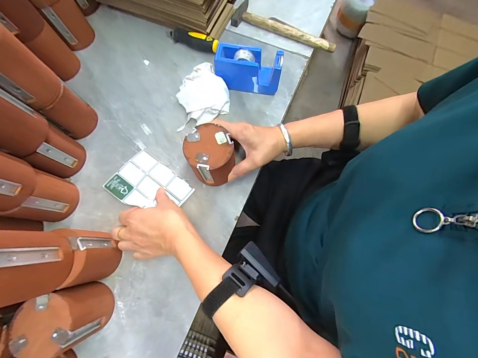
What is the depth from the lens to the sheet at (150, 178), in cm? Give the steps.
Edge pixels: (125, 163), (179, 206)
Physical span across the view: about 13.1 cm
Span in the image = sqrt((179 - 125)^2 + (206 - 163)^2) = 69 px
Focal length: about 230 px
Distance = focal length * physical span / span in the image = 230 * 13.1 / 69 = 43.7 cm
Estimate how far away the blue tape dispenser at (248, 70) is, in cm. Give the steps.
Edge pixels: (213, 64), (281, 73)
Physical span across the view: about 13.8 cm
Span in the image = sqrt((281 - 213)^2 + (73 - 64)^2) = 69 px
Distance = focal length * physical span / span in the image = 230 * 13.8 / 69 = 46.0 cm
